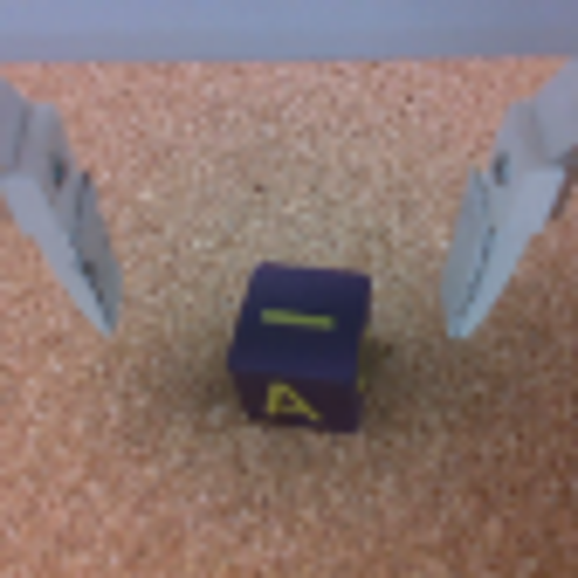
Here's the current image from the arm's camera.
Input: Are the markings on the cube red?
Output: No, they're yellow.
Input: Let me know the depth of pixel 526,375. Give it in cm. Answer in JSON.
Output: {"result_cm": 22}
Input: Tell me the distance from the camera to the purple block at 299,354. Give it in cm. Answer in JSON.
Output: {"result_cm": 19}
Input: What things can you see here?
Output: A marked cube, two gripper jaws, a speckled surface
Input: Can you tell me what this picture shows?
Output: A dark purple cube with yellow markings sits on a speckled brown surface between the two open grey jaws of a gripper.
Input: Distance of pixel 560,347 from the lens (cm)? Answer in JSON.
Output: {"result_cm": 22}
